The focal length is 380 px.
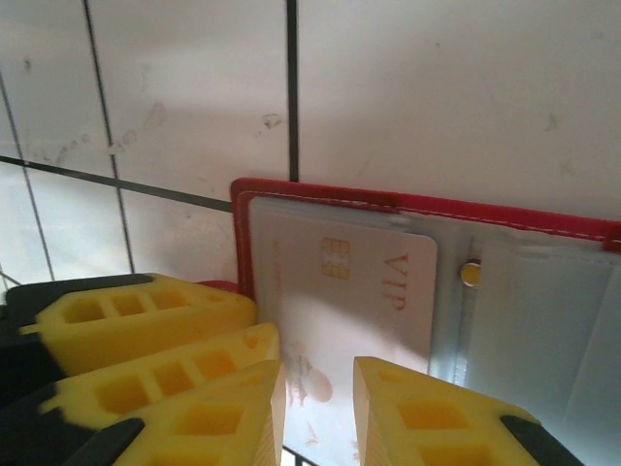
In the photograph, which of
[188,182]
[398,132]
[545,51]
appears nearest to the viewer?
[545,51]

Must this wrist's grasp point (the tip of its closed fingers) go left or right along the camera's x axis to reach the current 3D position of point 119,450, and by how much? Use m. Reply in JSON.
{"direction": "left", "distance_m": 0.030}

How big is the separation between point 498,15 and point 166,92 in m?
0.108

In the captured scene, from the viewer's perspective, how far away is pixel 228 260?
14.4cm

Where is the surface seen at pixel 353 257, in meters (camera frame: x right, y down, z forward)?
(0.012, 0.006, 0.103)

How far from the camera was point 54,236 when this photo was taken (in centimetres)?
23.1

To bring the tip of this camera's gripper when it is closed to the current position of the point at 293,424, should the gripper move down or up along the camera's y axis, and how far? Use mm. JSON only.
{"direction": "down", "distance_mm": 35}

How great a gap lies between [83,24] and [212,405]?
0.525 ft

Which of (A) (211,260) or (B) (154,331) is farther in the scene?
(A) (211,260)

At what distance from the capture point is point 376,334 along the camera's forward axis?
4.15 inches

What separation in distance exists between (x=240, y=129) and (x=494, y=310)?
0.292 ft

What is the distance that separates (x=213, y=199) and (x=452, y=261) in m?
0.086

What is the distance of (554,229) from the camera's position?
0.256 ft

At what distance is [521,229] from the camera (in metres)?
0.081

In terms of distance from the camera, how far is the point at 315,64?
101 millimetres

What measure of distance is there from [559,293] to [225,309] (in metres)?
0.092

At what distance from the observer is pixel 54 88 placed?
18.0cm

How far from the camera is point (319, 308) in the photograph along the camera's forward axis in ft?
0.376

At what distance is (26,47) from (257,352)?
0.618 ft

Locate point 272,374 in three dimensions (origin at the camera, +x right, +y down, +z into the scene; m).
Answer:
(-0.008, 0.029, 0.080)

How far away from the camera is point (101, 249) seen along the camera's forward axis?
0.200m

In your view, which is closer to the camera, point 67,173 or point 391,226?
point 391,226

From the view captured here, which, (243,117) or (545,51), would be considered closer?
(545,51)

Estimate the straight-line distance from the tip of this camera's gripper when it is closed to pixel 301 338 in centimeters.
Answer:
3.0

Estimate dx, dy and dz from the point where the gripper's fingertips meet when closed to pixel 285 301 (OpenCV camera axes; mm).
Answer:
(-10, -14, 29)

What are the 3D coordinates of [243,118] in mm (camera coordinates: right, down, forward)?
(-21, -37, 120)

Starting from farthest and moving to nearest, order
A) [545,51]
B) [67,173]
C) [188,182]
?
[67,173], [188,182], [545,51]
